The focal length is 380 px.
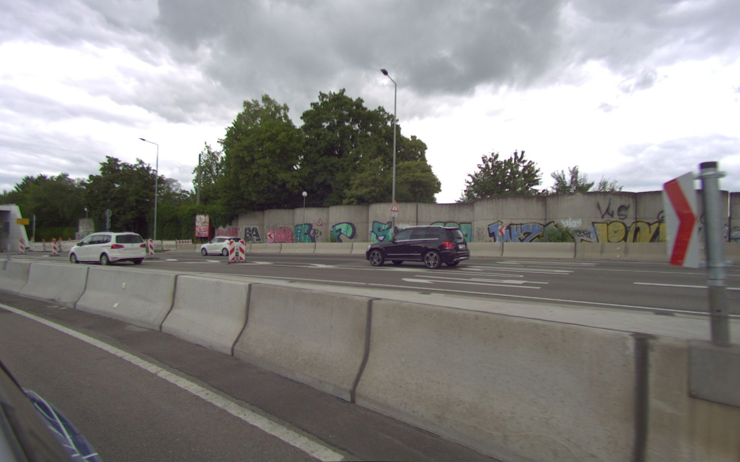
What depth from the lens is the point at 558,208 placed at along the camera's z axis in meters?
23.7

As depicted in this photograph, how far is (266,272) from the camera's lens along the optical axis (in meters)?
15.2

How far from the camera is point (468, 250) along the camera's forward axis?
13805mm

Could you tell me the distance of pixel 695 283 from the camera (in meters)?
9.56

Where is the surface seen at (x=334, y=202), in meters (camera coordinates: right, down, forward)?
(-2.88, -2.52, 37.08)

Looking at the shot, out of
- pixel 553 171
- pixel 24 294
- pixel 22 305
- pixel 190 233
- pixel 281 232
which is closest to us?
pixel 22 305

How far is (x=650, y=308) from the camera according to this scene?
6.79 metres

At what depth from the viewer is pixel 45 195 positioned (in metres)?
65.9

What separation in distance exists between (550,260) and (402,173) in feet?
52.5

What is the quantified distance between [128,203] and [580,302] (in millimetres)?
51949

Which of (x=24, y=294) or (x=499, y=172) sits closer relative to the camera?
(x=24, y=294)

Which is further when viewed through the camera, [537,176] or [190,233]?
[190,233]

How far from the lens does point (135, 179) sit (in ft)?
156

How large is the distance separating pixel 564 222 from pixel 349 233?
16917 mm

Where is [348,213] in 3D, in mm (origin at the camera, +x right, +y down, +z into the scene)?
(-1330, -1412, 33649)

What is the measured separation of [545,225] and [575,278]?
14821 mm

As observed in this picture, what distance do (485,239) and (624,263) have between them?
630cm

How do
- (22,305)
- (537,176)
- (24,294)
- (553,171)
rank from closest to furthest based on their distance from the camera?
1. (22,305)
2. (24,294)
3. (553,171)
4. (537,176)

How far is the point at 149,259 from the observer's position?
761 inches

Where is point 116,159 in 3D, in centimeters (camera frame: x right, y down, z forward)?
(-3165, -865, 4911)

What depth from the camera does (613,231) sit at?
22155 millimetres

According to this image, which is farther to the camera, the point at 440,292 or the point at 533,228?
the point at 533,228

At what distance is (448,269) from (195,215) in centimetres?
3960
